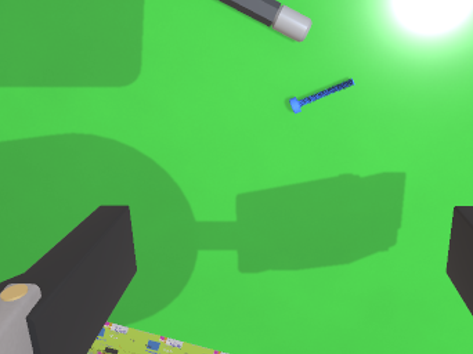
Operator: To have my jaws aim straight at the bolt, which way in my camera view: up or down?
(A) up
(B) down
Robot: (A) up
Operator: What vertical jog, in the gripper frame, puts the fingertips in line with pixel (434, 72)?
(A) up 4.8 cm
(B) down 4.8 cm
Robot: (A) up 4.8 cm
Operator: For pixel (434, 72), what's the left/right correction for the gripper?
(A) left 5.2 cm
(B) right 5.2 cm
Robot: (B) right 5.2 cm
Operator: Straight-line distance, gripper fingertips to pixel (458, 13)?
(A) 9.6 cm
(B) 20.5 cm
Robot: (A) 9.6 cm
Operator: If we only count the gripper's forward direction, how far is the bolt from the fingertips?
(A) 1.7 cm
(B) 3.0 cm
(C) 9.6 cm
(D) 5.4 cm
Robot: (B) 3.0 cm
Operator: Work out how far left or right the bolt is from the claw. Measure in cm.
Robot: Right 0.9 cm.
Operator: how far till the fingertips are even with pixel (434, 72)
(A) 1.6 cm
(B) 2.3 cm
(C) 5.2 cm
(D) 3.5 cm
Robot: (D) 3.5 cm
